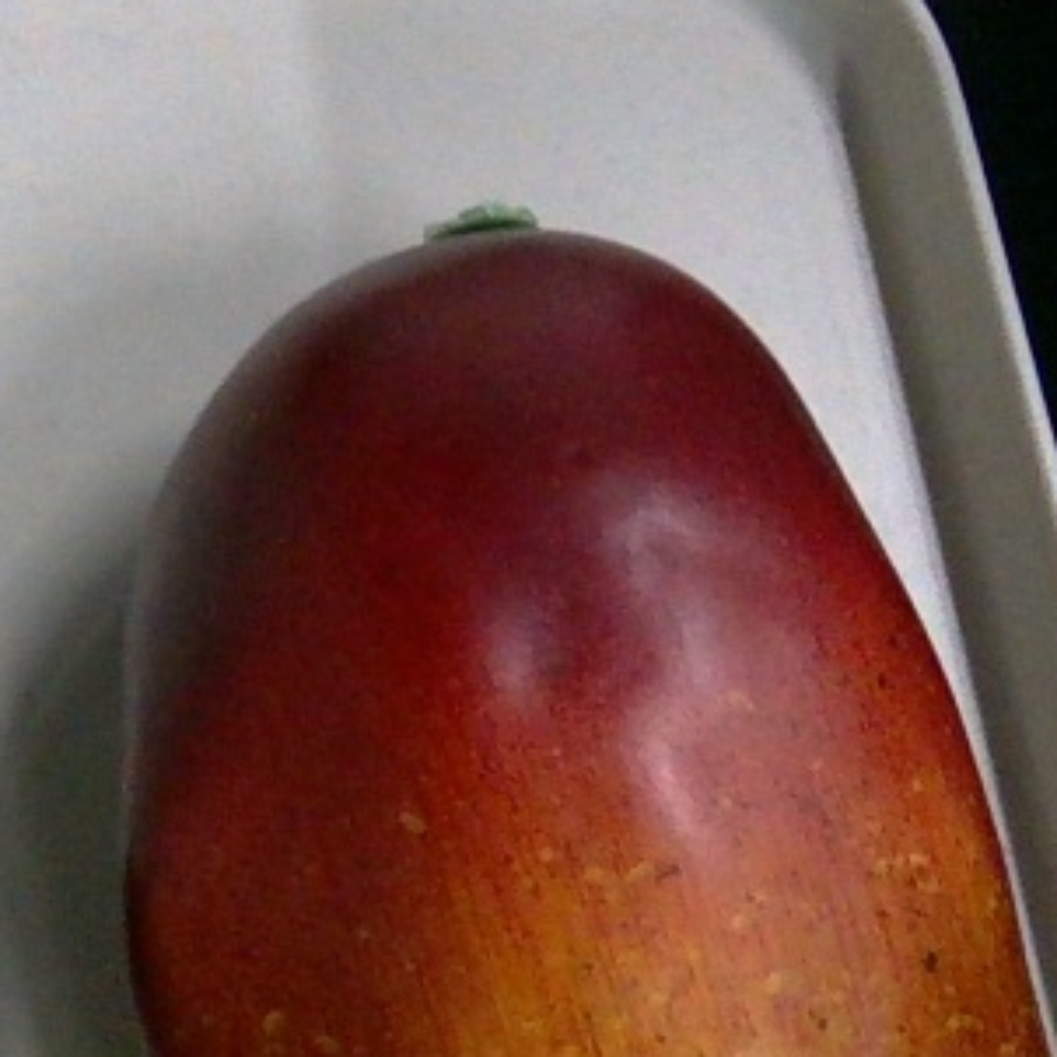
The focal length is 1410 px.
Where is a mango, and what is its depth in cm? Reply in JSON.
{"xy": [600, 831], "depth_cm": 7.5}
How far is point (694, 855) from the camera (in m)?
0.07
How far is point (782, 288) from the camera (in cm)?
14.5
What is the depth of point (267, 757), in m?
0.08
